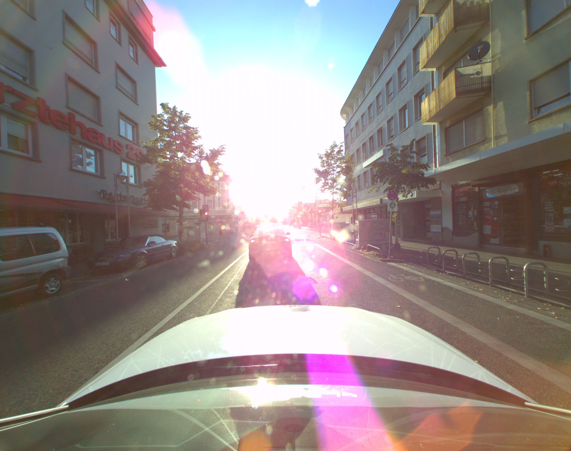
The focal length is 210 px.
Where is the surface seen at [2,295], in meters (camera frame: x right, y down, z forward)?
(-5.91, 1.45, 4.41)

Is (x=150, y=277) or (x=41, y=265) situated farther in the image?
(x=150, y=277)

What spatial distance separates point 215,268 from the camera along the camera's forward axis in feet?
24.9

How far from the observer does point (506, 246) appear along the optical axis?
9.02 meters

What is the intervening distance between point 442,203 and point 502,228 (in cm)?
349

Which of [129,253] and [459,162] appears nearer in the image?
[129,253]

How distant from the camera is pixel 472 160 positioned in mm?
8379

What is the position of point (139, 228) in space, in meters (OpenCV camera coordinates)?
(-11.05, 0.29, 15.79)

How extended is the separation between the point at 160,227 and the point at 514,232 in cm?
2343

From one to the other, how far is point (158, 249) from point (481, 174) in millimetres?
15510

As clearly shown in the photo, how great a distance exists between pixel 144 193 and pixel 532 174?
865 inches

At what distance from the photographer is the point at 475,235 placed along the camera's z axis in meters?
10.5

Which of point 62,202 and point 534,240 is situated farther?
point 62,202

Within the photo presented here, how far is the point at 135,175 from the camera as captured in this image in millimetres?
15848

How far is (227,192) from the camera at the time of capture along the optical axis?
45963mm

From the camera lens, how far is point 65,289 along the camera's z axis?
585 centimetres

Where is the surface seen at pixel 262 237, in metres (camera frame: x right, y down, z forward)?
(-1.06, 0.52, 8.52)

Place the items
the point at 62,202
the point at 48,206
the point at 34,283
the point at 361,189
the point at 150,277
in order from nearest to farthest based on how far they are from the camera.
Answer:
the point at 34,283
the point at 150,277
the point at 48,206
the point at 62,202
the point at 361,189

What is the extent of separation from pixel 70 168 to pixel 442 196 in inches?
785

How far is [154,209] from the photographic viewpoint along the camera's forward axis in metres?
17.4

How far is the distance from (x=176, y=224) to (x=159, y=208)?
30741mm

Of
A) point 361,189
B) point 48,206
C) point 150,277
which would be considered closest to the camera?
point 150,277

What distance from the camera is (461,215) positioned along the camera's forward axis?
11.2 metres
